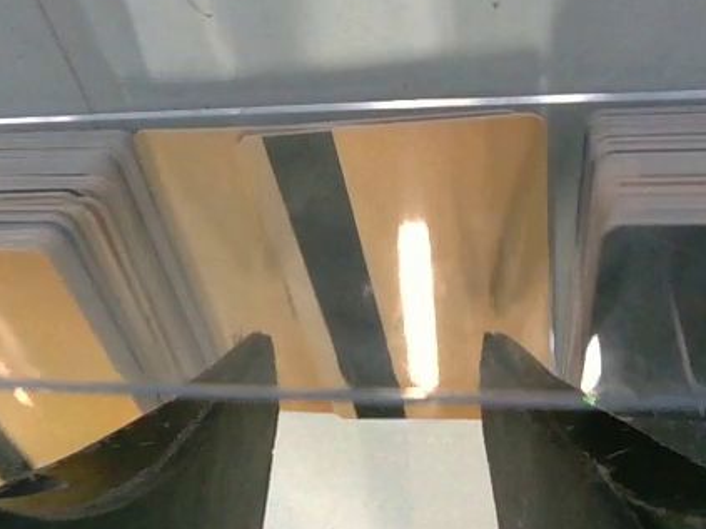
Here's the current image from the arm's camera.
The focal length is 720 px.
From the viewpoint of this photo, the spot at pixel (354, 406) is 19.1 centimeters away.
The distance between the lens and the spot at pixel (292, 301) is 15.4 centimeters.
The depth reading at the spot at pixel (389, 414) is 19.3 centimeters.
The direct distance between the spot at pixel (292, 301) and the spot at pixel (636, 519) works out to 10.2 centimeters.
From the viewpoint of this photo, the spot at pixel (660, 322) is 10.5 centimeters away.
